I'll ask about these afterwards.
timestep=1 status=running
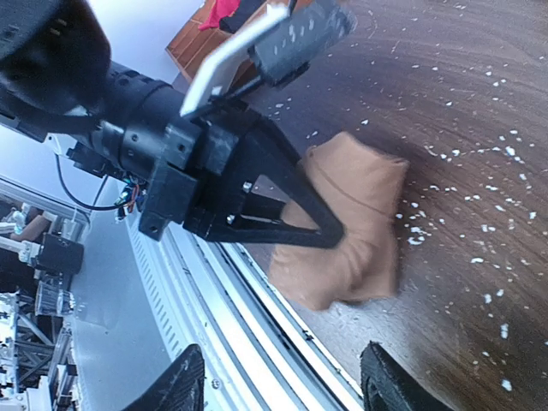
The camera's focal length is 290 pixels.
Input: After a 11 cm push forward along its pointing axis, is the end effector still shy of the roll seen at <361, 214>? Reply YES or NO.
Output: NO
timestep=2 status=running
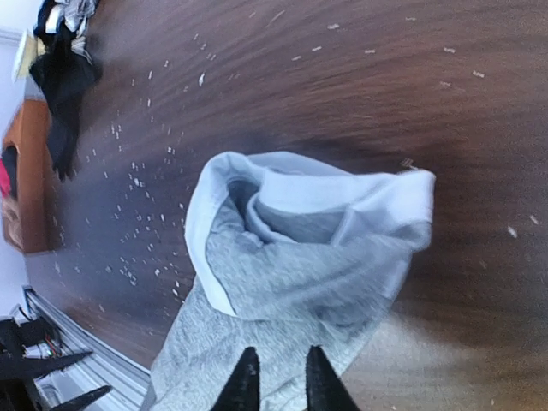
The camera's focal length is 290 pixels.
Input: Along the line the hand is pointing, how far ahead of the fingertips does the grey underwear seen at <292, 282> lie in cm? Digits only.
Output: 2.8
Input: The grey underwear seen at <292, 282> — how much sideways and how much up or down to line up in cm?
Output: 0.4 to the right and 1.3 up
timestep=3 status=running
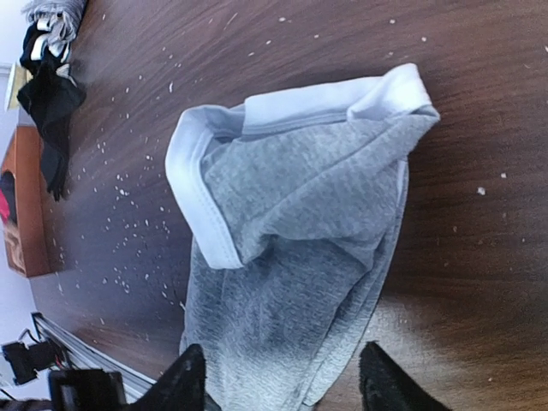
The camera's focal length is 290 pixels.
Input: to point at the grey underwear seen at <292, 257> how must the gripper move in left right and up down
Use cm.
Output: 0.4 to the right and 1.9 up
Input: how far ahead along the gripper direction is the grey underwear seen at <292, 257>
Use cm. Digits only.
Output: 3.8
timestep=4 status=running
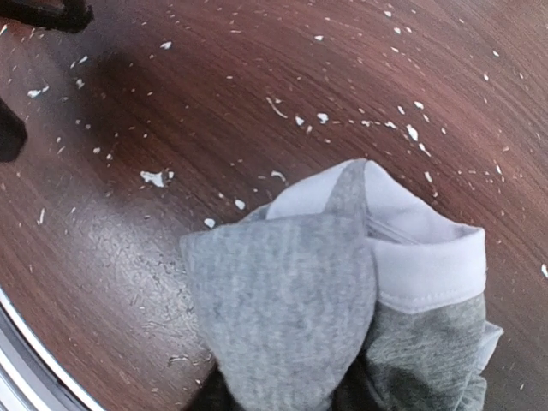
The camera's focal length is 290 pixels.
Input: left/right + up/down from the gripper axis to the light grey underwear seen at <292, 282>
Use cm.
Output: 0.2 to the right and 4.0 up
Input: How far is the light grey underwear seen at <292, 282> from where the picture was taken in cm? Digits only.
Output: 7.1
